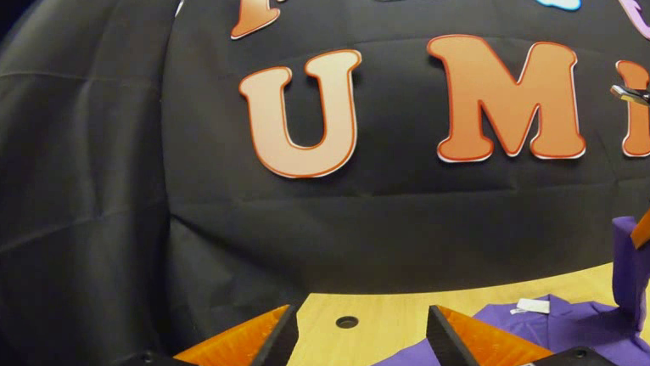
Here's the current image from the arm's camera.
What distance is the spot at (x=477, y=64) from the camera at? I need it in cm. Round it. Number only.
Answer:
51
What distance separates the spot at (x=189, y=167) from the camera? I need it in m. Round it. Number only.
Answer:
0.87
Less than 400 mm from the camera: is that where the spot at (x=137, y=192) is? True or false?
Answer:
false
